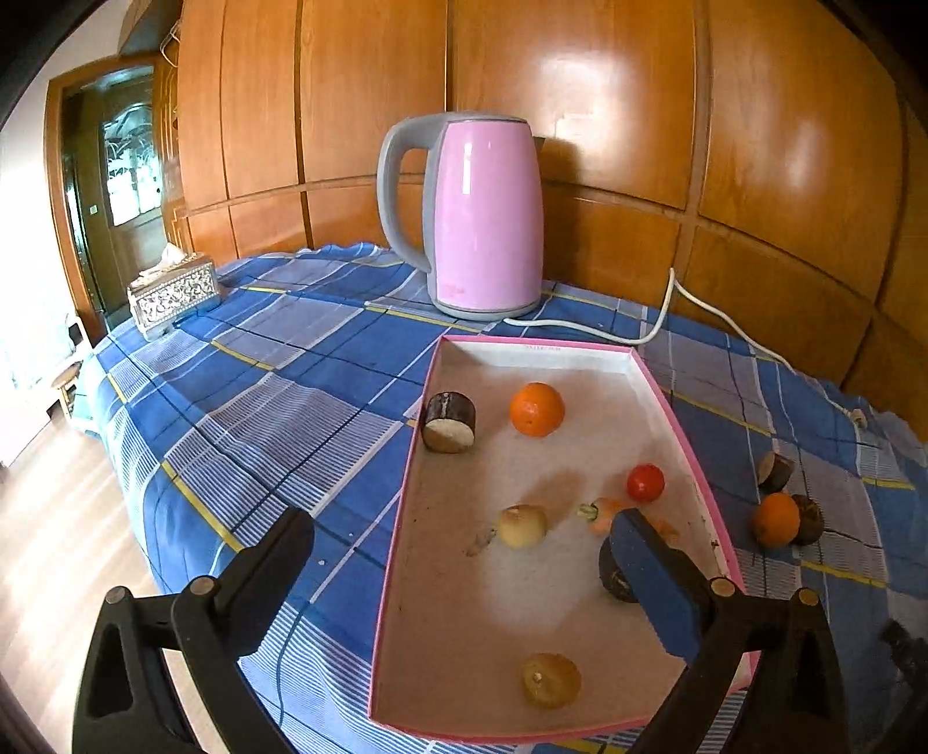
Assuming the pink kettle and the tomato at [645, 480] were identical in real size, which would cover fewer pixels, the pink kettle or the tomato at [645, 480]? the pink kettle
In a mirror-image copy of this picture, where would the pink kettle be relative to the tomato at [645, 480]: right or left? right
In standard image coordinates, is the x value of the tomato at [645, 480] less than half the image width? no
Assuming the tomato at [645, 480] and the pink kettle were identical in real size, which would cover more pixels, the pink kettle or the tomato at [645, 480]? the tomato
